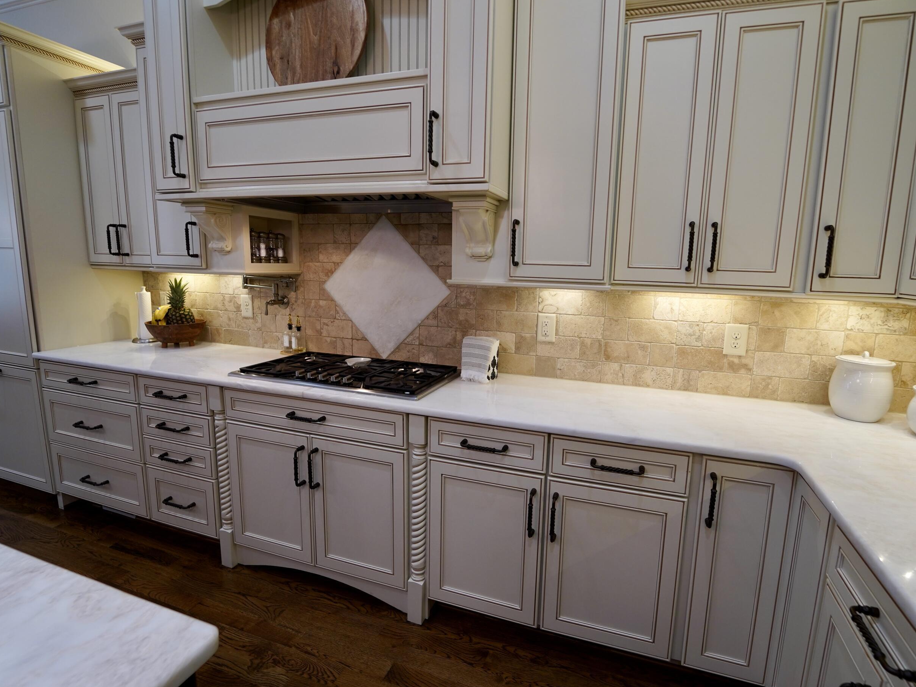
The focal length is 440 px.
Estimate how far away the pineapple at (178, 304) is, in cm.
251.3
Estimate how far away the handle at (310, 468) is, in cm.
186.4
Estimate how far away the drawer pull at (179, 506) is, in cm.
213.5
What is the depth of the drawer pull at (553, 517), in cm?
153.8
